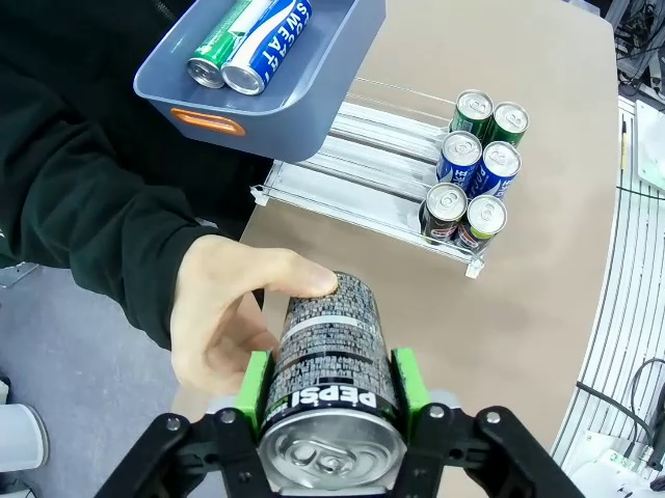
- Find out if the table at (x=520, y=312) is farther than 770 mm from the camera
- No.
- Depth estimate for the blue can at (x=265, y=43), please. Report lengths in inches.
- That's 13.3 in.
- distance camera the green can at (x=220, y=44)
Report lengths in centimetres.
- I'd say 34.3 cm.
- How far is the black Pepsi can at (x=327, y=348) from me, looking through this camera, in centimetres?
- That's 13.5 cm.
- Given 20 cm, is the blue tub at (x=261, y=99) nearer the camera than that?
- No.
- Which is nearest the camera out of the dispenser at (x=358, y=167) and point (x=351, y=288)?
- Point (x=351, y=288) is in front.
